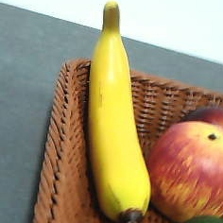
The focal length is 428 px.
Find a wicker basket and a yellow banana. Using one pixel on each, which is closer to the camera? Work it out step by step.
Wicker basket: at (58, 158), depth ≈ 26.3 cm
Yellow banana: at (115, 130), depth ≈ 32.6 cm
Comparison: 26.3 < 32.6
Closer: wicker basket
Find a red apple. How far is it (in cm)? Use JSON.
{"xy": [197, 168], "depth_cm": 29.3}
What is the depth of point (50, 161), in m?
0.26
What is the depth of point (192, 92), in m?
0.41
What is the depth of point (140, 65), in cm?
62.6
